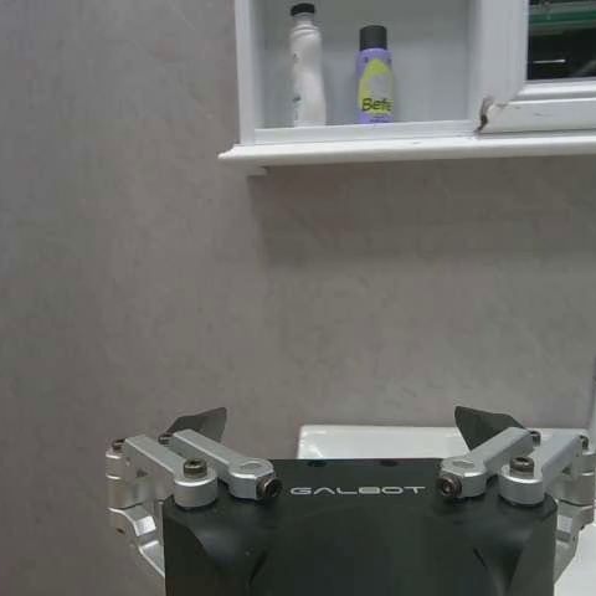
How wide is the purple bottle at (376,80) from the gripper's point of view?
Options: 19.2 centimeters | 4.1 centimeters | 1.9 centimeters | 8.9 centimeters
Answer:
4.1 centimeters
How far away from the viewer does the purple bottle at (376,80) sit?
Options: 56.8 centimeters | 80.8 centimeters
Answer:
56.8 centimeters
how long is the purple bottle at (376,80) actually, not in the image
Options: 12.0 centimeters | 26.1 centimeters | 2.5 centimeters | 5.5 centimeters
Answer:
12.0 centimeters
